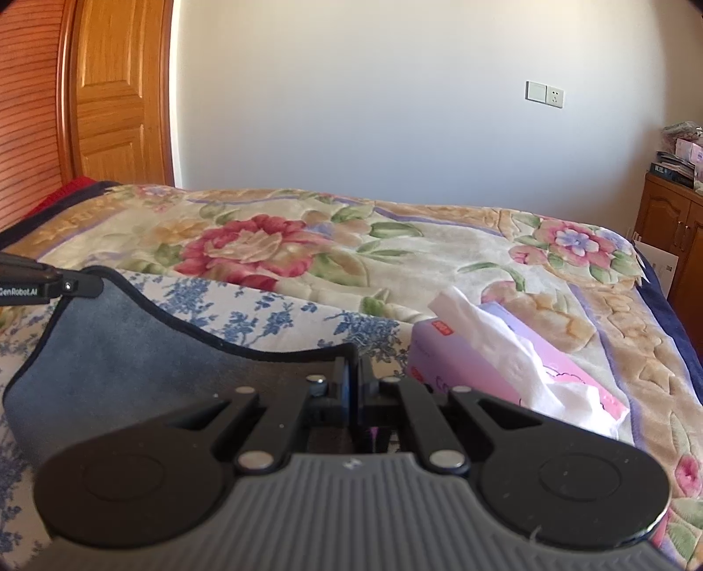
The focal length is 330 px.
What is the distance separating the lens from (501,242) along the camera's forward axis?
559mm

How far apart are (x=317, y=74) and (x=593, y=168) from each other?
1.34m

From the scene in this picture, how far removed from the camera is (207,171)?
5.478 feet

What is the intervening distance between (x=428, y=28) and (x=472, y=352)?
4.747 feet

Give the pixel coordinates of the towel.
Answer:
[132, 352]

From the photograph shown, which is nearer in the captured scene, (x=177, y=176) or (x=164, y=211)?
(x=164, y=211)

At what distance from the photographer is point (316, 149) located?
4.751ft

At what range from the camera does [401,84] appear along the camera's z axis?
119.8 cm

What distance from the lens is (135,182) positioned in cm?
142.5

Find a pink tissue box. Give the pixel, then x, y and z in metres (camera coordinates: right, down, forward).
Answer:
[505,374], at (0.084, 0.047, 0.161)

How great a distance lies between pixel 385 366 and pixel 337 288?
17.9 centimetres

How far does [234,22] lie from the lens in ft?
3.90

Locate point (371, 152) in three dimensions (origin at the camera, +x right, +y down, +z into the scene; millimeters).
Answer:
(79, -617, 1385)

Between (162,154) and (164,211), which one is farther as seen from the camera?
(162,154)

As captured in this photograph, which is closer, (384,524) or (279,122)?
(384,524)

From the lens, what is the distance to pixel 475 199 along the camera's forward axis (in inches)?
52.86

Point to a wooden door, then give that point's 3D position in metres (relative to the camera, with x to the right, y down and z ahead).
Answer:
[114,97], at (-1.202, -0.964, 1.088)

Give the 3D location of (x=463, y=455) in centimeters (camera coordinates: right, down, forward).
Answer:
(2.2, 3.3, 5.6)

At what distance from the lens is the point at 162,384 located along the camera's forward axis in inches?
7.40

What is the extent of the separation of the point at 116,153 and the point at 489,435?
72.78 inches
